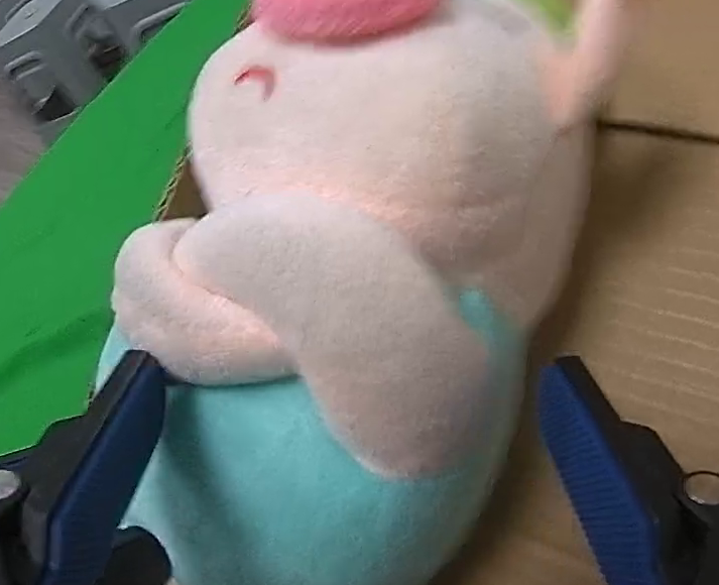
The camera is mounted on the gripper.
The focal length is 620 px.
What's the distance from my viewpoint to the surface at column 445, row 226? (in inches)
4.7 in, roughly.
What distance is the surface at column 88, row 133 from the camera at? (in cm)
Around 45.1 cm.
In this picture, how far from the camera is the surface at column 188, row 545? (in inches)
Approximately 4.6 in.
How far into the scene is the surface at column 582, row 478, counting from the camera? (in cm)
Roughly 9.1 cm.
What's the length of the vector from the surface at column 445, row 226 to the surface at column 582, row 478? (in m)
They're about 0.055 m apart.
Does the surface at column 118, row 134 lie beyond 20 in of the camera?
No
